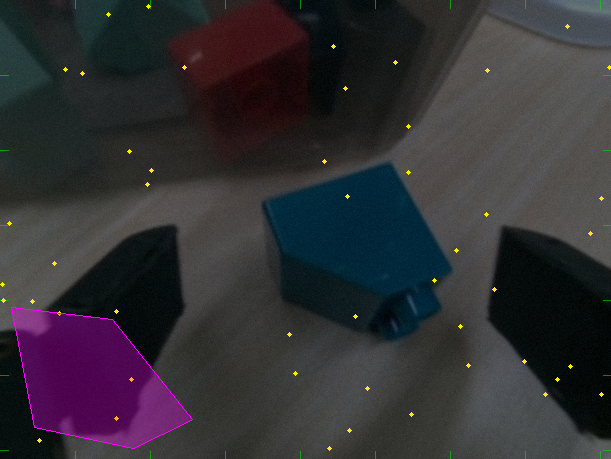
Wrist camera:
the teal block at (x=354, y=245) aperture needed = 38 mm
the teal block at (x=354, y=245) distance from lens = 88 mm
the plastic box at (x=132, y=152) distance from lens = 111 mm
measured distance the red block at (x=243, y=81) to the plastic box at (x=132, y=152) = 38 mm
